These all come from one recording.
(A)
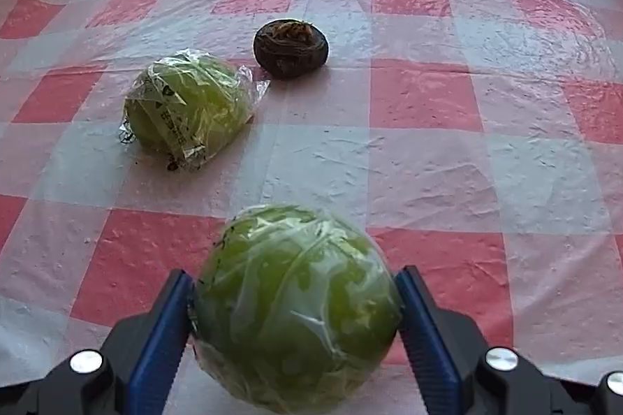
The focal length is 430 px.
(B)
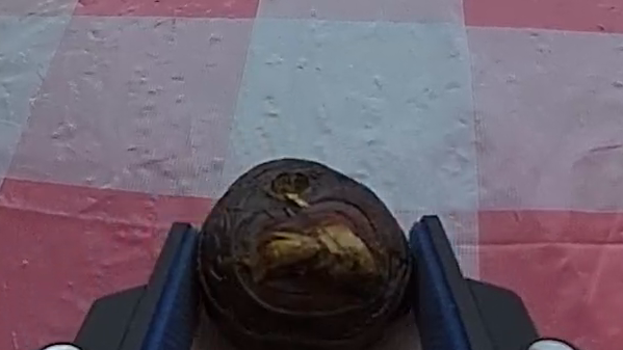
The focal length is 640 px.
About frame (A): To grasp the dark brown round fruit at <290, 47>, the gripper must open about 4.1 cm.
